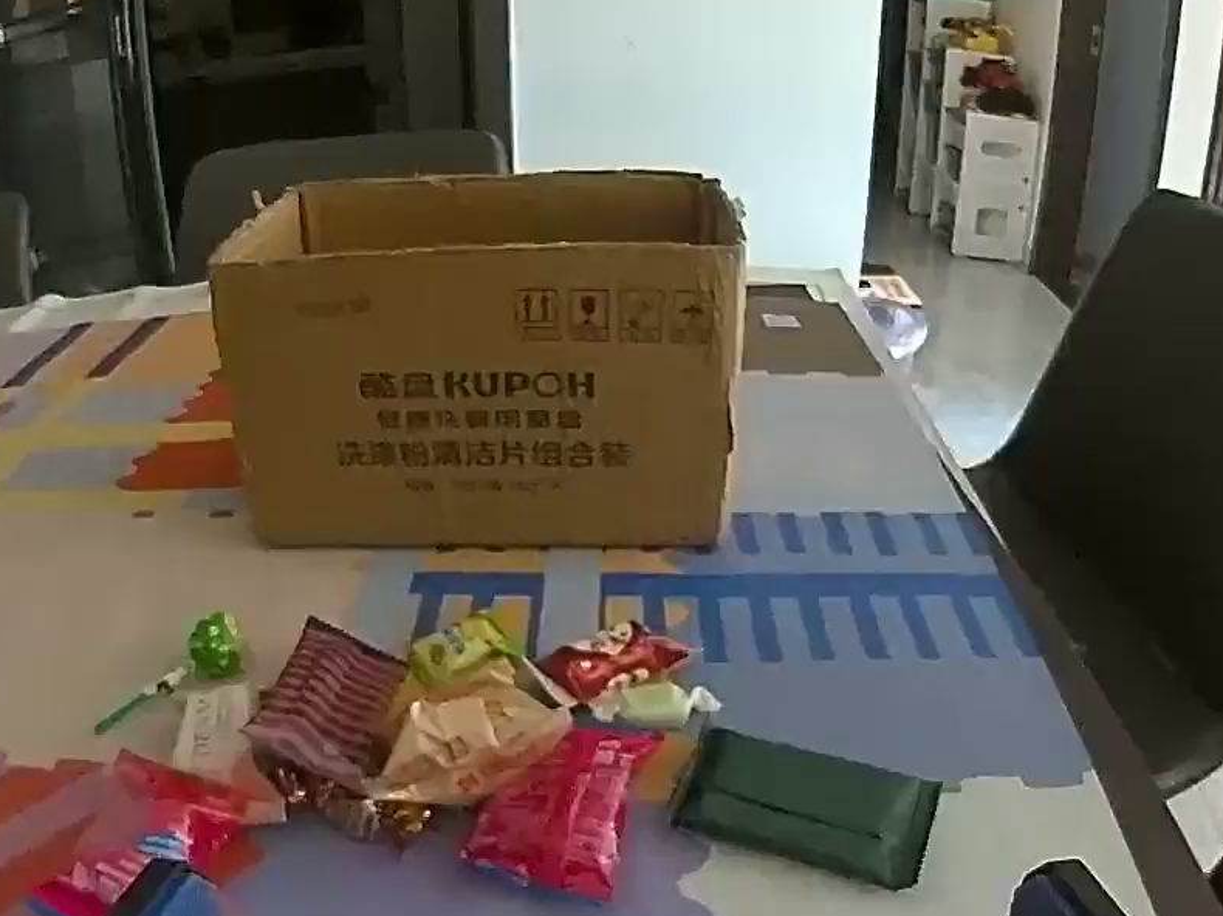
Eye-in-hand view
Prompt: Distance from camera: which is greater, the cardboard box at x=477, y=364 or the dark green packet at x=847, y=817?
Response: Farther: the cardboard box

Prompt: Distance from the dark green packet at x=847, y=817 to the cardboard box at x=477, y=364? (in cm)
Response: It comes to 23.7 cm.

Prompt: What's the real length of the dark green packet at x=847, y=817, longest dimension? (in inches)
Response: 3.4 in end to end.

